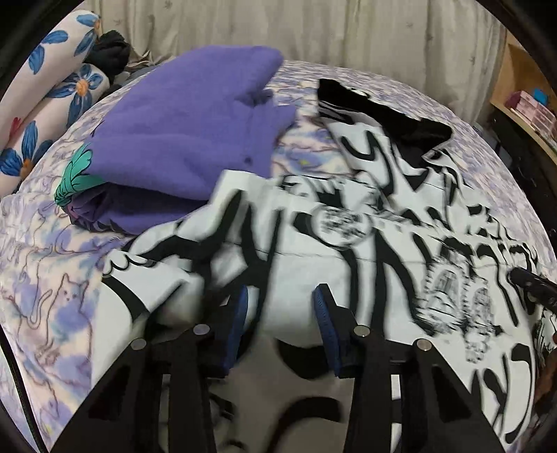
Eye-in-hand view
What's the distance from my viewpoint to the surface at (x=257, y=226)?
approx. 13.8 centimetres

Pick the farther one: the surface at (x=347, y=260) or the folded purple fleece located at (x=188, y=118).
the folded purple fleece located at (x=188, y=118)

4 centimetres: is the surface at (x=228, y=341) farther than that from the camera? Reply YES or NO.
YES

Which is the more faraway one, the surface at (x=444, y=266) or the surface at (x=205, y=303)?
the surface at (x=444, y=266)

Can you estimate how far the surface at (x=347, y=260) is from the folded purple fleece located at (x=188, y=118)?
approx. 17.4 centimetres

